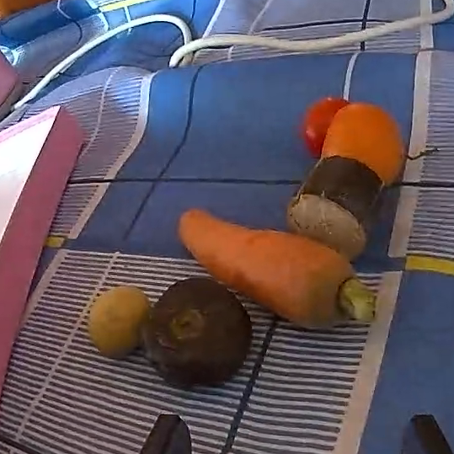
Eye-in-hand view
will need to grip the carrot located at (x=298, y=279), how wide is it
Answer:
The span of the carrot located at (x=298, y=279) from edge to edge is 2.7 centimetres.
Please report the distance between the lens and the carrot located at (x=298, y=279).
Answer:
The range from the camera to the carrot located at (x=298, y=279) is 17.4 centimetres.
